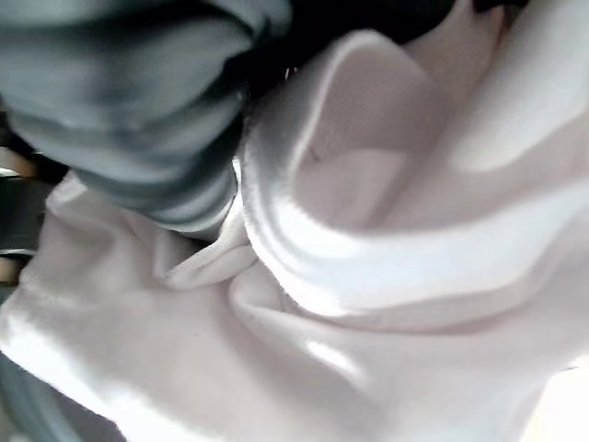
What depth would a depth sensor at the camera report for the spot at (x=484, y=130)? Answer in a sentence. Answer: I'd say 6.8 centimeters.
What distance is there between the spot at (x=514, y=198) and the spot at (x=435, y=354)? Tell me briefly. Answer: roughly 4.1 centimeters
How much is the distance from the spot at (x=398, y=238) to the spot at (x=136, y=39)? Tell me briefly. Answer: Approximately 6.4 centimeters.
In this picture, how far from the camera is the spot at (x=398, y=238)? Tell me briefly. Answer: Looks like 6.7 centimeters.
